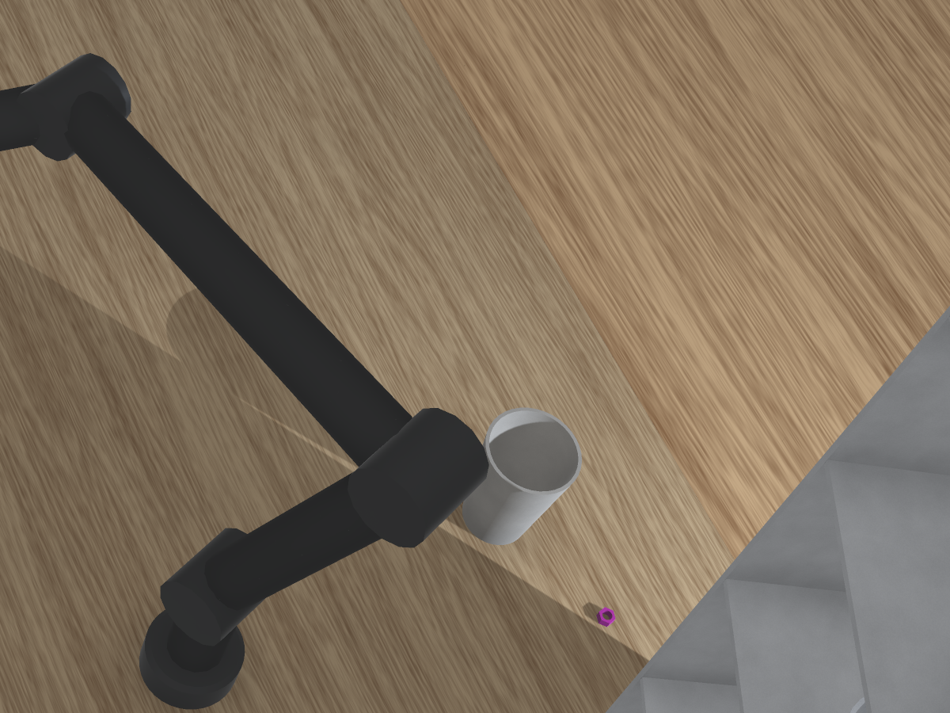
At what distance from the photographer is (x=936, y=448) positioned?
1.105 meters

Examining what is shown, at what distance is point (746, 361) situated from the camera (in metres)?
2.775

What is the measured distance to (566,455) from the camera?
1520 mm

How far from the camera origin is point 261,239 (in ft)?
5.463

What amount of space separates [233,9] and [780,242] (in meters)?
1.334

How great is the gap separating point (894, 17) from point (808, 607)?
2.284m

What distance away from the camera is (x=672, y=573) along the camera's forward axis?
1.595 m

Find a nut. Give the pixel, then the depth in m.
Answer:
(608, 613), 1.550 m

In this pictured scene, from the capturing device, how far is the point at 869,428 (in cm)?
108.4

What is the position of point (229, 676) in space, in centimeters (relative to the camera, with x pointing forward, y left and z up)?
(138.6, 17.9, -23.4)

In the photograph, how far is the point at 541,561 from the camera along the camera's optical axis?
5.129ft

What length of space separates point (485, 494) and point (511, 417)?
0.212 ft

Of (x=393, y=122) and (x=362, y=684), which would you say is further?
(x=393, y=122)

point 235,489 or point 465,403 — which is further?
point 465,403

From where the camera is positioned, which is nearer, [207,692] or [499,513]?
[207,692]

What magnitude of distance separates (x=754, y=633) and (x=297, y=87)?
31.12 inches

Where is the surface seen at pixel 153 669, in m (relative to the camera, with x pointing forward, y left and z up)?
(1.375, 0.233, -0.226)

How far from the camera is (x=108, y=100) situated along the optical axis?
136.9 cm
